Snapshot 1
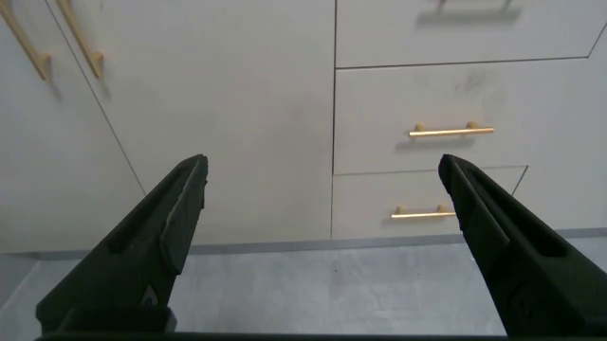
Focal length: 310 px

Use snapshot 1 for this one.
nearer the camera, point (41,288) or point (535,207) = Point (535,207)
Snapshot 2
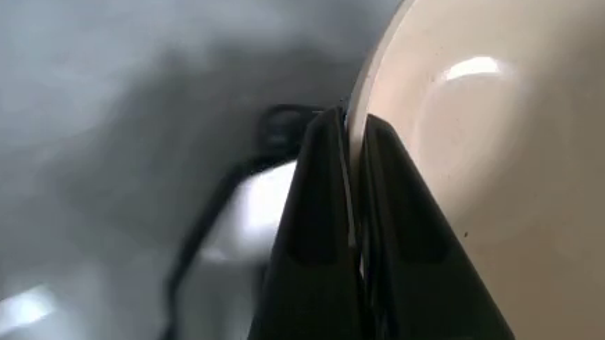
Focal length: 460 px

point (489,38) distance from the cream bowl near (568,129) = 5 centimetres
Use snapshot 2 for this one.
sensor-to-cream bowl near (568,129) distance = 17 centimetres
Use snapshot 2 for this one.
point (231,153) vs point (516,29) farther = Point (231,153)
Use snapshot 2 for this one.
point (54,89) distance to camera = 58 centimetres
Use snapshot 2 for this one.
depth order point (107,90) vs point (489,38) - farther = Point (107,90)
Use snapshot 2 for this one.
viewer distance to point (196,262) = 47 centimetres
